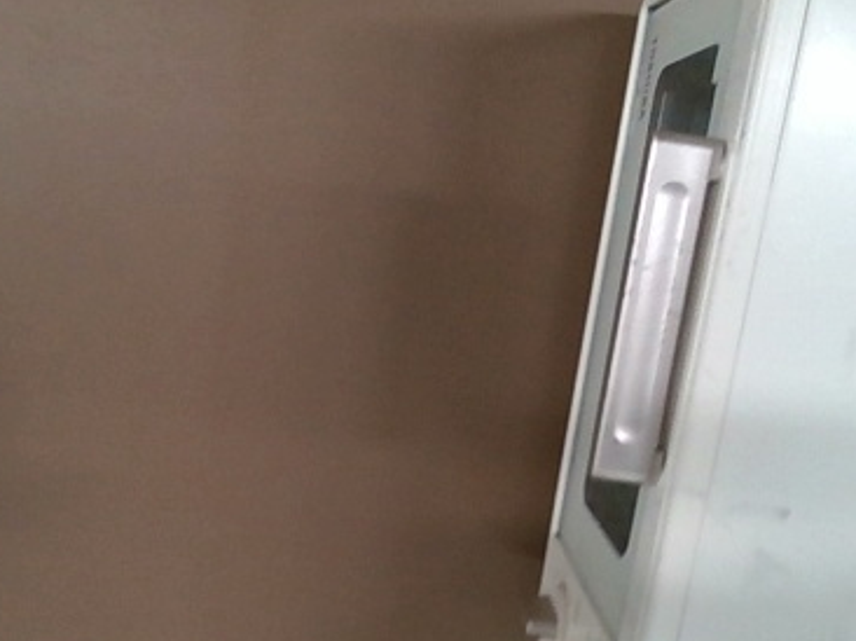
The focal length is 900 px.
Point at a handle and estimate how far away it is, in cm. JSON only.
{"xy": [681, 169], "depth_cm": 33.1}
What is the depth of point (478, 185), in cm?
51.7
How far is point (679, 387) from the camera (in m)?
0.336
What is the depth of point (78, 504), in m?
0.548
